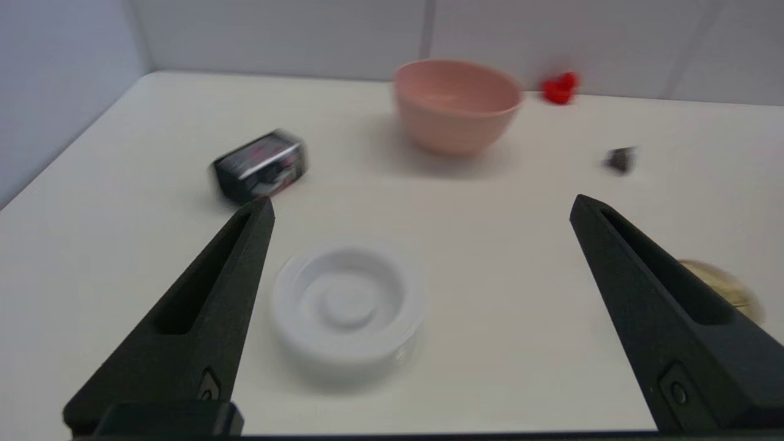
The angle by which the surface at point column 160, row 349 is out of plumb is 81 deg.
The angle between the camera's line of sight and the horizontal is 42 deg.
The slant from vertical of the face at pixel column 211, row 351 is 4 deg.
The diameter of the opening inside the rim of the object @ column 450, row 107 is 139mm.
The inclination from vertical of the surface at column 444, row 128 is 19 deg.
